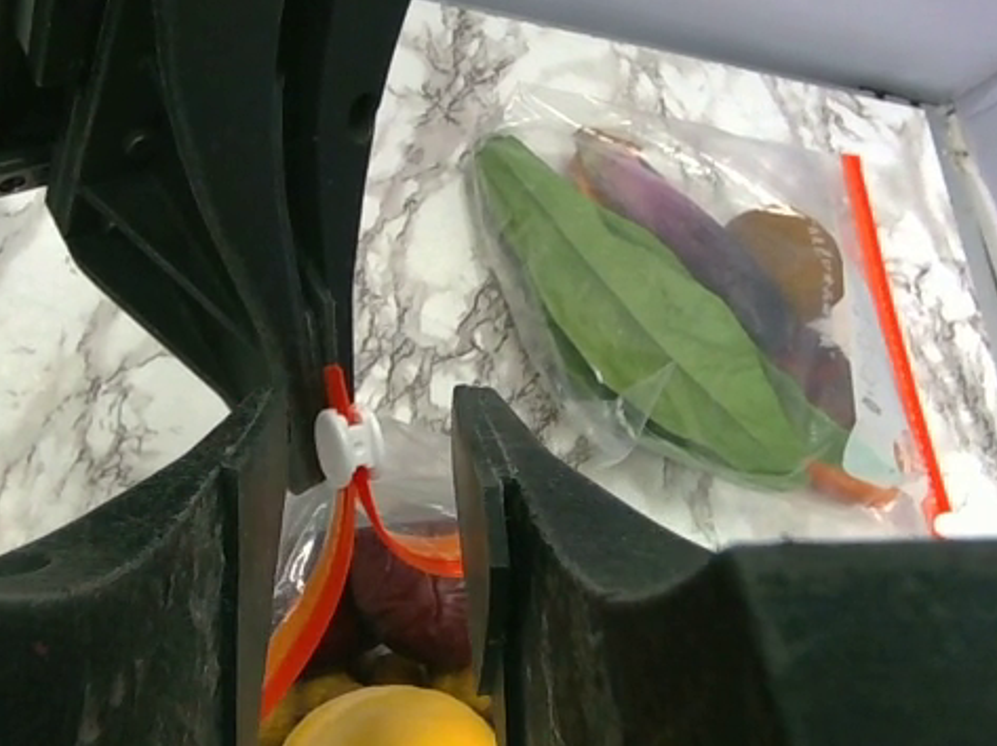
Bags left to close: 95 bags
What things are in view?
Black gripper parts, two clear zip bags with produce-like items inside, and a marbled surface are in view.
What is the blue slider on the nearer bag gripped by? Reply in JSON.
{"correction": "the slider is white, not blue", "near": "a black gripper finger"}
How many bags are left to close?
95 bags
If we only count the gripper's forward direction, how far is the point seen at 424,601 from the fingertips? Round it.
4 cm
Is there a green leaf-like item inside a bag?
Yes, there is.
